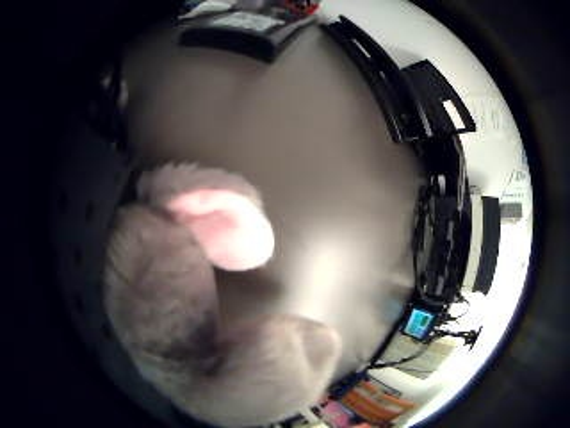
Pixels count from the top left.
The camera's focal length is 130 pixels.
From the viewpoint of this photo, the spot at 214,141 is 0.074 metres away.
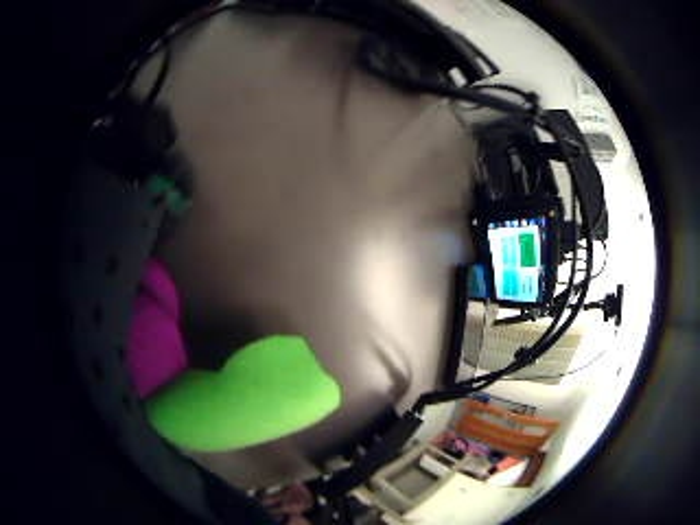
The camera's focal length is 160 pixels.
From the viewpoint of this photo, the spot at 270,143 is 0.064 metres away.
